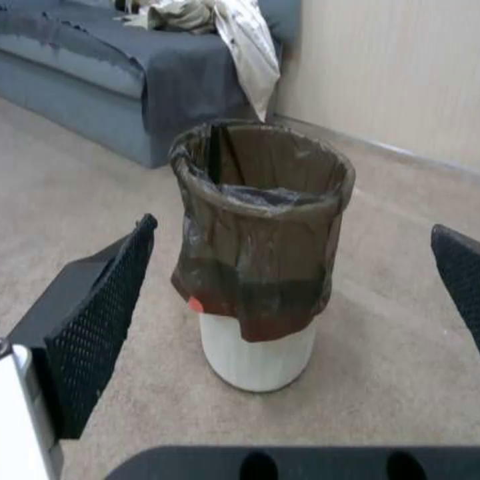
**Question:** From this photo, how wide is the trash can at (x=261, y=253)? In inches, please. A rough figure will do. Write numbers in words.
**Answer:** Eight inches.

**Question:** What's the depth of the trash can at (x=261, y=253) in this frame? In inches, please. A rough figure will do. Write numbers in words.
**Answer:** Fifteen inches.

